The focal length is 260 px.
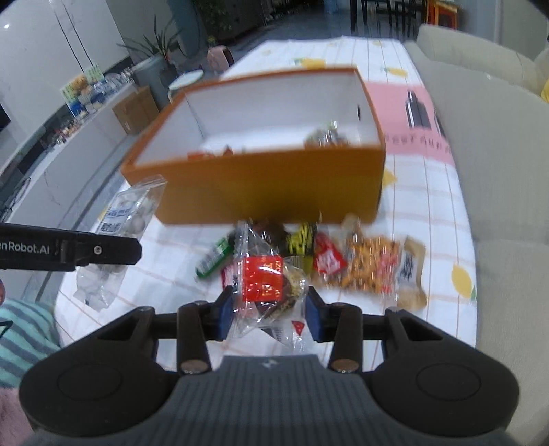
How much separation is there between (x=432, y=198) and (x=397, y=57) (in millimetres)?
615

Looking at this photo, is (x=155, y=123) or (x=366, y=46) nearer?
(x=155, y=123)

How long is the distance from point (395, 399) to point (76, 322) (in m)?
0.418

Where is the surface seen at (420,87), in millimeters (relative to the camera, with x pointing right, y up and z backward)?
(353, 342, -461)

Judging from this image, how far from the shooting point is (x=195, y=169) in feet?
0.821

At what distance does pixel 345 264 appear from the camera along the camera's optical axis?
0.248m

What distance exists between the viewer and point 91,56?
1216 millimetres

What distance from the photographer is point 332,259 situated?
0.252 m

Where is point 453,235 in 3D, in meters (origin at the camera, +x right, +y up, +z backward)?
(0.220, -0.004, -0.254)

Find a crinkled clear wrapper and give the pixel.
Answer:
(266, 285)

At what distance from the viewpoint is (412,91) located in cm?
45.2

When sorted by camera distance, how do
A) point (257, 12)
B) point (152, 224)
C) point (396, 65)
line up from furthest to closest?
point (257, 12) → point (396, 65) → point (152, 224)

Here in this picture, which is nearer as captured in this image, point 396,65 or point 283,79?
point 283,79

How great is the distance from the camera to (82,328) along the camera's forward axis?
28.1 centimetres

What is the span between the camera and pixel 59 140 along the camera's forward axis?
1167mm

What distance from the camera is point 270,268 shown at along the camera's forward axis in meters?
0.127

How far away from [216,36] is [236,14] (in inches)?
16.81

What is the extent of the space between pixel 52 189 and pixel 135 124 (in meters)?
0.703
